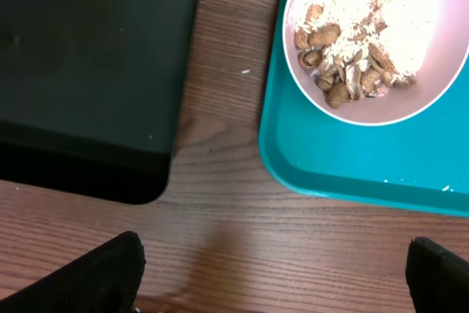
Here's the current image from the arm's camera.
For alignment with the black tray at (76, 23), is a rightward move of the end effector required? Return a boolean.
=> false
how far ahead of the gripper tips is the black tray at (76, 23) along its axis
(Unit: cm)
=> Roughly 17.1 cm ahead of the tips.
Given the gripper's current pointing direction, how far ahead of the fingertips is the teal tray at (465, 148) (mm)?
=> Around 170 mm to go.
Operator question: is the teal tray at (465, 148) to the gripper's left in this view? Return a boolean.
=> false
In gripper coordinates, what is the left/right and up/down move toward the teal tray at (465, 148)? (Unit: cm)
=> Move the gripper 16.2 cm right and 5.7 cm down.
